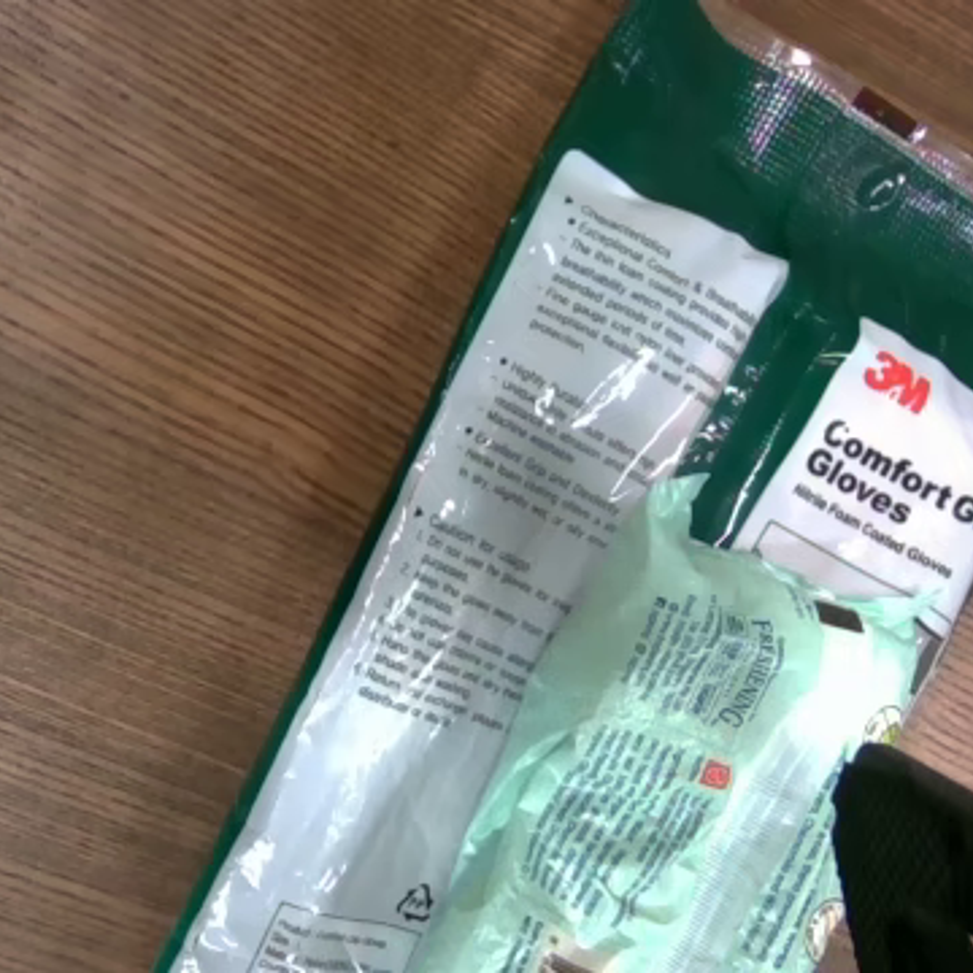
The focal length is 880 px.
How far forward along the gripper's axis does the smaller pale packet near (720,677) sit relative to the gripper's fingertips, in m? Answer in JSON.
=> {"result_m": 0.050}
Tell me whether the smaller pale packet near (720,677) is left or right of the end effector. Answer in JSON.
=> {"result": "right"}
